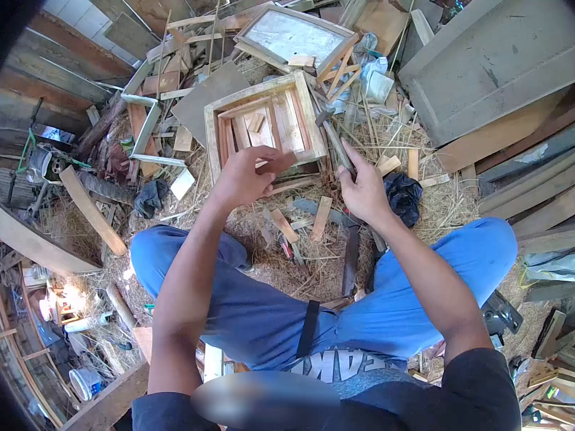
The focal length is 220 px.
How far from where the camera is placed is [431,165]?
2.161ft

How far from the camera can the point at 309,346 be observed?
1.271 ft

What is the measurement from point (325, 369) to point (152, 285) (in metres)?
0.31

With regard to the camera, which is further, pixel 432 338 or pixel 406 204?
pixel 406 204

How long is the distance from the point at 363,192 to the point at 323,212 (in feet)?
1.25

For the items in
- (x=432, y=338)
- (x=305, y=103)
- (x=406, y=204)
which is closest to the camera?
(x=432, y=338)

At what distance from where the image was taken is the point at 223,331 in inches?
14.62

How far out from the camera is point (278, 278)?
0.78 m

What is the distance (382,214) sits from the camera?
0.32 metres

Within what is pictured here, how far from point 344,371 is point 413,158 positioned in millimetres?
702

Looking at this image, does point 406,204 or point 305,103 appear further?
point 406,204

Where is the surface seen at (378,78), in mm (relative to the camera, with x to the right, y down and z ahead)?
(332, -524, 669)

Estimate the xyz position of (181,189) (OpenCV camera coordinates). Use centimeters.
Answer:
(-46.3, -11.3, 88.2)

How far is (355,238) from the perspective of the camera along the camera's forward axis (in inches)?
27.79

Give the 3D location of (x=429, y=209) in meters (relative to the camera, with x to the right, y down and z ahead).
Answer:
(0.494, -0.025, 0.659)

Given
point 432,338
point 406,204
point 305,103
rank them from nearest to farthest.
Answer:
point 432,338, point 305,103, point 406,204

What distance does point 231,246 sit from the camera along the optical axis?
0.62 m

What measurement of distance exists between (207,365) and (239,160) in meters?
0.77

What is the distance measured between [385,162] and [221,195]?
0.58 m

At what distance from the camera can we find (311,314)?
1.434 ft

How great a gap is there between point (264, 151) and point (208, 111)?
30.3cm

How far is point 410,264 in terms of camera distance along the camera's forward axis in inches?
12.02
